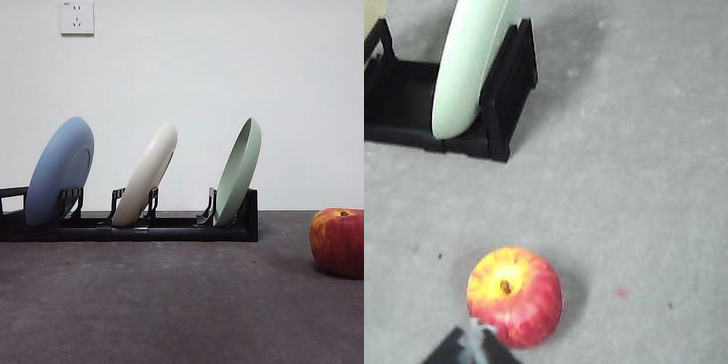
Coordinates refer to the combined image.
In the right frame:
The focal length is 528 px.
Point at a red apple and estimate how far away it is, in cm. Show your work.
Pixel: (515, 296)
Opposite edges: (479, 262), (555, 328)
Size in pixels = √((555 − 479)² + (328 − 262)²) = 101 px
Actual size ≈ 7.3 cm
Distance from the camera = focal length × actual size / size in pixels = 528 × 7.3 / 101 = 38.2 cm
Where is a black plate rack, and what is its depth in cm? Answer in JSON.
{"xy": [375, 96], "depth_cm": 58.9}
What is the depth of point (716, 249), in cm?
42.7
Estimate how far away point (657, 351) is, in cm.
39.2
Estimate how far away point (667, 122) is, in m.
0.507
